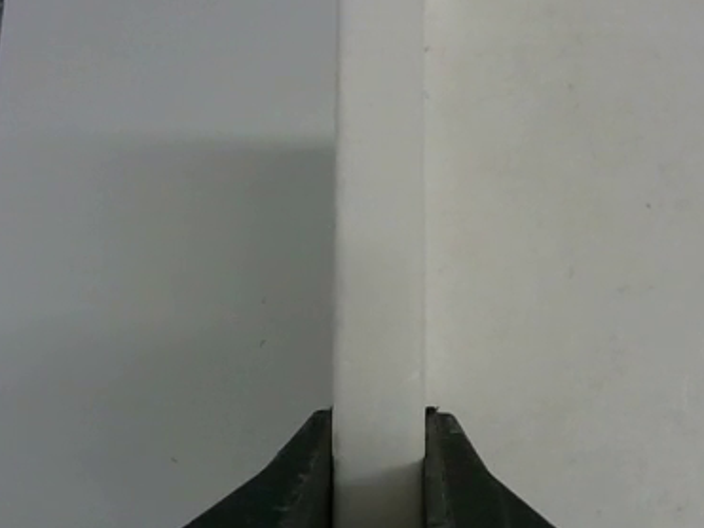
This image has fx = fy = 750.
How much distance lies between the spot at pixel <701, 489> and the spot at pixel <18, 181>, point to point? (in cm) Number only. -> 38
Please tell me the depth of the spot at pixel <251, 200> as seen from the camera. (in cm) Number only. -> 41
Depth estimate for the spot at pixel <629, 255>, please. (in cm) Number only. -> 17
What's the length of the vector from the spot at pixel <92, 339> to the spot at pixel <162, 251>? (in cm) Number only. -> 6
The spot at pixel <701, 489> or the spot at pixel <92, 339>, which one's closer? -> spot at pixel <701, 489>
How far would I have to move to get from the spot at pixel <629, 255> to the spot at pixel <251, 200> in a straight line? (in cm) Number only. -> 27
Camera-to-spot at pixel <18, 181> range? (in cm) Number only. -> 42
